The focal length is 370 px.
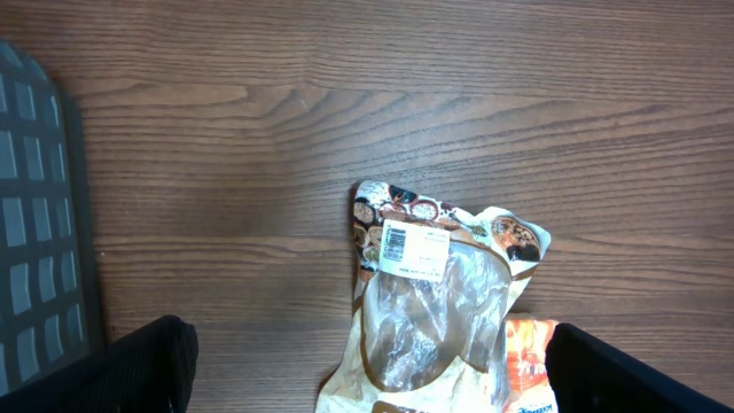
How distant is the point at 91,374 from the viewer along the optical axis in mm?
64

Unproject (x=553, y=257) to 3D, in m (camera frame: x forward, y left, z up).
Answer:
(0.332, -0.165, -0.045)

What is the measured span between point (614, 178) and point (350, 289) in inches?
10.12

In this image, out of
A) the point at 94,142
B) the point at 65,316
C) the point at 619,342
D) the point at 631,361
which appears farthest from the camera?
the point at 619,342

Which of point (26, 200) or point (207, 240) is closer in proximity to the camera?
point (26, 200)

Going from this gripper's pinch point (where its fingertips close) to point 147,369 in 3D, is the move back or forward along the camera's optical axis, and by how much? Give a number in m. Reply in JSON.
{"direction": "back", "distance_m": 0.017}

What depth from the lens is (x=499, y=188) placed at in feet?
1.06

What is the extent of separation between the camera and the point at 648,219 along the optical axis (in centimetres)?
34.0

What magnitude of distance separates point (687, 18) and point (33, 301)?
1.784ft

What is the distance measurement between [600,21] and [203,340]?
439 mm

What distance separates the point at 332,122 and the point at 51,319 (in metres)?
0.23

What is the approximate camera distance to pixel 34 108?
0.23m

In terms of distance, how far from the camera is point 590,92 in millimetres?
329

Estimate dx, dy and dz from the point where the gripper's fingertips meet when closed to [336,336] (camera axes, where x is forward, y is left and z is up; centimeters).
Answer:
(22.0, 2.6, -7.6)

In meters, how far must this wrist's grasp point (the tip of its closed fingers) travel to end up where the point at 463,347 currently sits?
0.20

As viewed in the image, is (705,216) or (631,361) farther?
(705,216)

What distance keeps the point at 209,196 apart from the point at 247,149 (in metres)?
0.05

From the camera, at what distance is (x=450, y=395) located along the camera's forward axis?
0.28 metres

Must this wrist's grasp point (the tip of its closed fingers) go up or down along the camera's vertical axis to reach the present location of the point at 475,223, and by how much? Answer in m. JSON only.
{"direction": "up", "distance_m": 0.022}

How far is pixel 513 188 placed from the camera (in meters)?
0.33

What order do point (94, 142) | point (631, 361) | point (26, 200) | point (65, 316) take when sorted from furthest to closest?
point (94, 142) → point (65, 316) → point (26, 200) → point (631, 361)

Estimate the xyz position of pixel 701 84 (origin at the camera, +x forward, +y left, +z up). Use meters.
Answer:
(0.340, -0.306, 0.114)

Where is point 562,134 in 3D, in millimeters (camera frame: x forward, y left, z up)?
(328, -171, 65)

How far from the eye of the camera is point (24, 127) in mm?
214

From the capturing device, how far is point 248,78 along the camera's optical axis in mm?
299

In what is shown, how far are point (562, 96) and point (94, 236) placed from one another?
40.8cm
